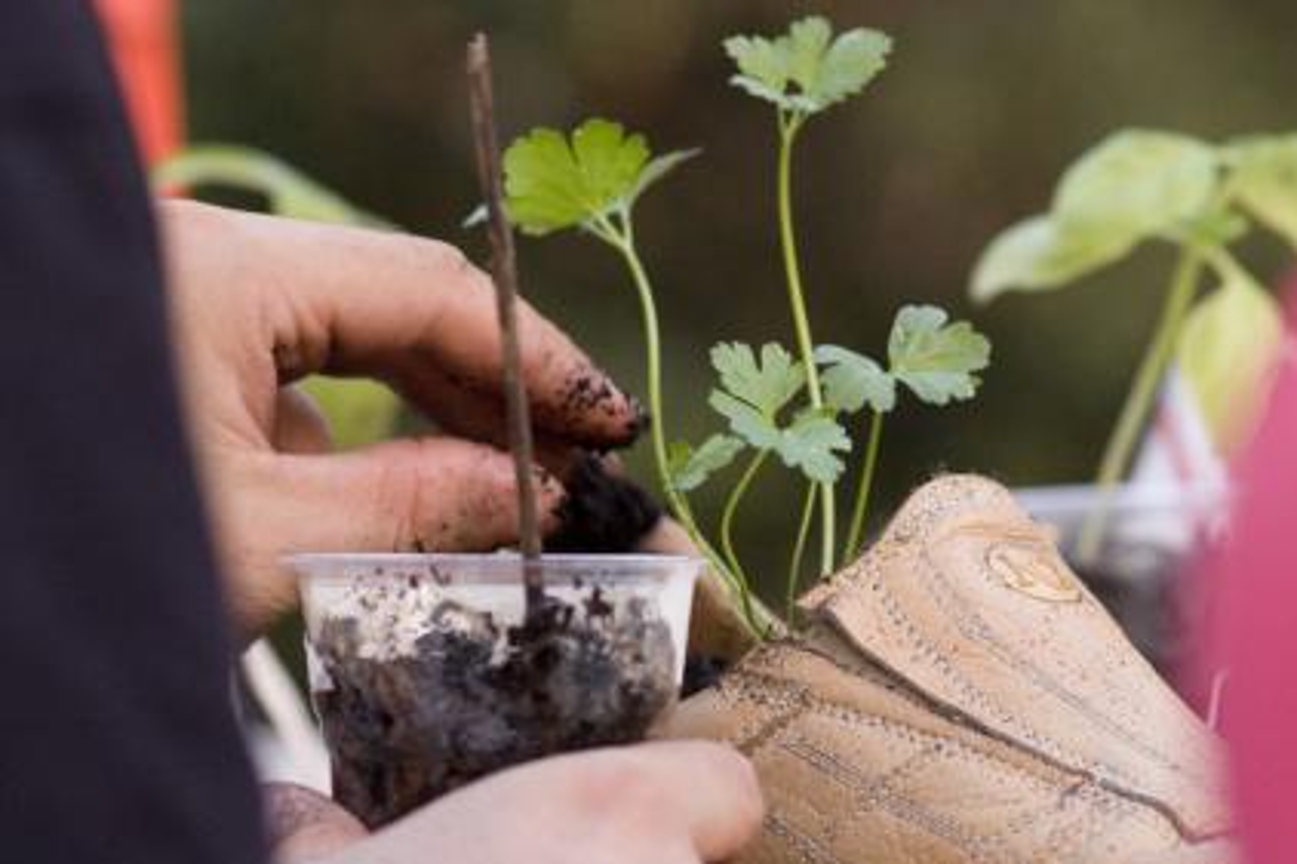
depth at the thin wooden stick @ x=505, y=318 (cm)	94.7
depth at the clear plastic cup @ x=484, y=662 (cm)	96.3
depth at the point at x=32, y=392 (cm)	74.1
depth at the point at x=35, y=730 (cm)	73.6
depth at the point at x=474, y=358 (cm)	105.8
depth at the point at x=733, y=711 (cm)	104.5
